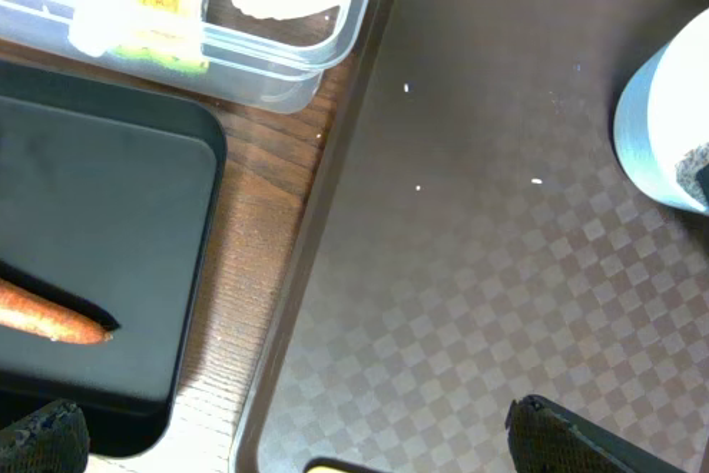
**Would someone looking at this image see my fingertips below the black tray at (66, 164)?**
yes

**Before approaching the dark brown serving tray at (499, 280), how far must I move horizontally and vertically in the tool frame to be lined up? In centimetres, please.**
right 12.7; down 6.6

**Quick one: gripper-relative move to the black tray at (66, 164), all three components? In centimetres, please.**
left 13.5; up 0.2; forward 20.1

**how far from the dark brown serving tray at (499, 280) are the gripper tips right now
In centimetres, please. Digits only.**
23.1

